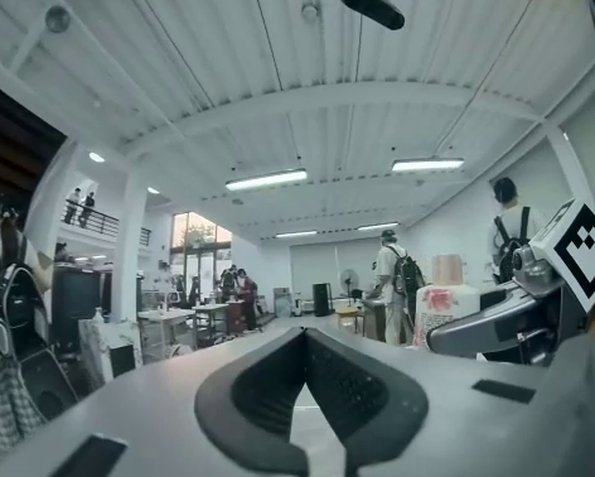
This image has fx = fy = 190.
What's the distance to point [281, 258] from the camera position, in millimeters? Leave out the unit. 5330
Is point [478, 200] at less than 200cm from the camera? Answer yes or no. No
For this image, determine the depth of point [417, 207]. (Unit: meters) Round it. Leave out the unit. 4.67
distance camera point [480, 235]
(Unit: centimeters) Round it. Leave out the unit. 301
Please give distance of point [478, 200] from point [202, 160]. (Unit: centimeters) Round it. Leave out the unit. 519
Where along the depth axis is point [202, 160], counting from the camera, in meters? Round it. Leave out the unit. 2.49
